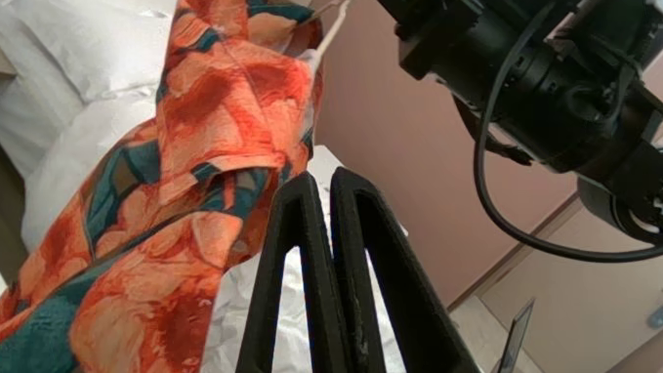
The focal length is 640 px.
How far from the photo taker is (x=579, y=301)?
384.4 cm

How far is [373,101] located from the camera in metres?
2.797

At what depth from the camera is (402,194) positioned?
276.5cm

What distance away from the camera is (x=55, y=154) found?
147.9cm

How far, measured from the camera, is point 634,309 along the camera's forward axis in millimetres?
3714

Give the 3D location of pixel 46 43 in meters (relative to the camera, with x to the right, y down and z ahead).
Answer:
(-0.797, -0.401, 1.714)

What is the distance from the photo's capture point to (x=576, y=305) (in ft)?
12.626

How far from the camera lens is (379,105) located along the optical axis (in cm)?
278.6

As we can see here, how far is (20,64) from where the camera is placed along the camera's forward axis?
5.690 feet

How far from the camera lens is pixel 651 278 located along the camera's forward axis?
3.668m
